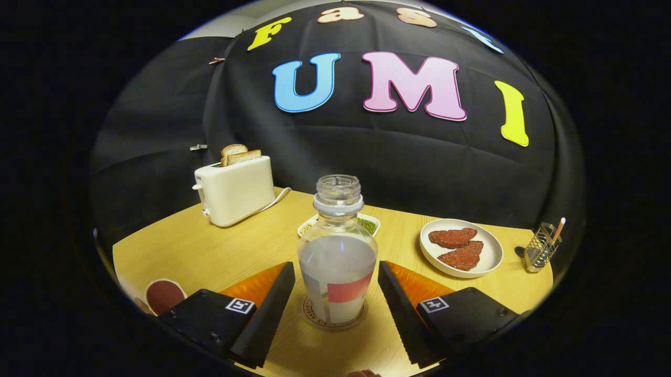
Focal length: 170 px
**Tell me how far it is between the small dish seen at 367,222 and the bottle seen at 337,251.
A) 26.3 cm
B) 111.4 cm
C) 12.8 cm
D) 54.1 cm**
A

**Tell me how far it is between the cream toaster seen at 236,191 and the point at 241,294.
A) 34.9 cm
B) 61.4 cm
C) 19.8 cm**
A

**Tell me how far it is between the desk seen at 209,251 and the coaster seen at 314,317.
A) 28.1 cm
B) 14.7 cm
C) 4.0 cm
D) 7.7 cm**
A

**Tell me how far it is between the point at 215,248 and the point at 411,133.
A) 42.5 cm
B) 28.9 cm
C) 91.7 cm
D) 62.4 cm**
D

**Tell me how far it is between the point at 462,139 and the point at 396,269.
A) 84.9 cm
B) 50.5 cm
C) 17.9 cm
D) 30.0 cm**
B

